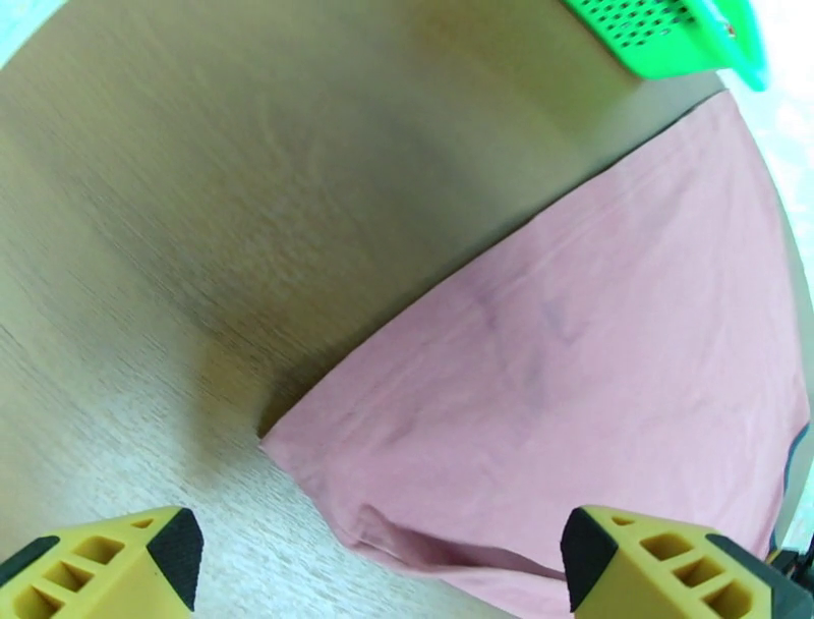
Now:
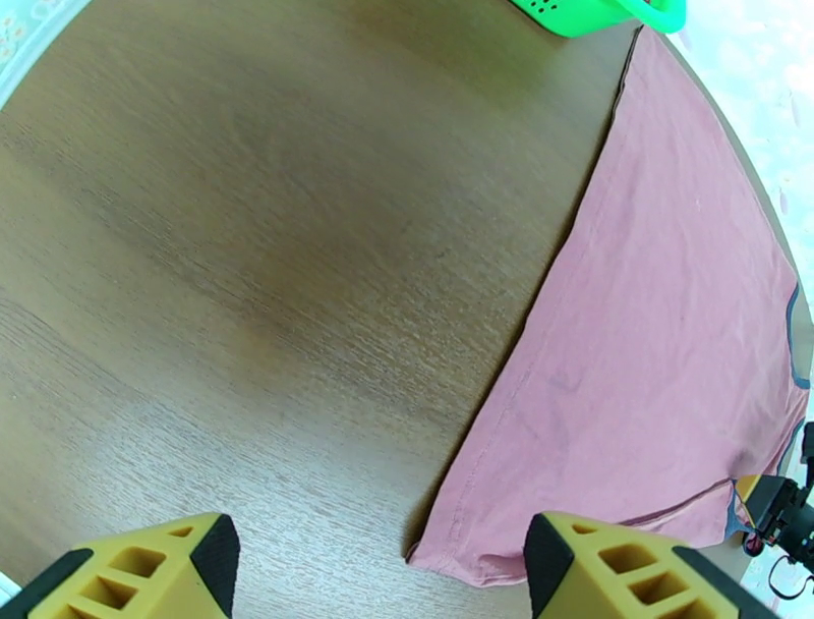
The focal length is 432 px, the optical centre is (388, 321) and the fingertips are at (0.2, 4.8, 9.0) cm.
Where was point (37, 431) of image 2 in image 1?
out of view
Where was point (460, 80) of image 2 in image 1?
[524, 96]
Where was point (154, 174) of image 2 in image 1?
[161, 171]
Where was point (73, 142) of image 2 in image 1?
[70, 117]
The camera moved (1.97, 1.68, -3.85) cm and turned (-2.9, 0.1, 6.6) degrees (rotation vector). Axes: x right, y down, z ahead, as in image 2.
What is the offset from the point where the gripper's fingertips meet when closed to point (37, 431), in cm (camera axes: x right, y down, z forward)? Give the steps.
Match in image 1: out of view, so can't triangulate
Depth by eye ≈ 15.1 cm
Right of the camera ≈ -17.7 cm
Down from the camera ≈ 5.5 cm
Offset = (right, down, depth) - fingertips = (-17.7, 5.5, 15.1) - (0.2, 4.8, 9.0) = (-17.9, 0.7, 6.1) cm
If I closed now, would that point be between the fingertips? no
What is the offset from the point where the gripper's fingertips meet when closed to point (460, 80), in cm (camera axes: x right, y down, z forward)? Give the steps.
Match in image 1: (524, 96)
Lens distortion: too large to triangulate
Depth by eye ≈ 22.0 cm
Right of the camera ≈ 4.2 cm
Down from the camera ≈ -14.1 cm
Offset = (right, down, depth) - fingertips = (4.2, -14.1, 22.0) - (0.2, 4.8, 9.0) = (4.0, -18.9, 13.0) cm
If I closed now, would that point be between the fingertips? no
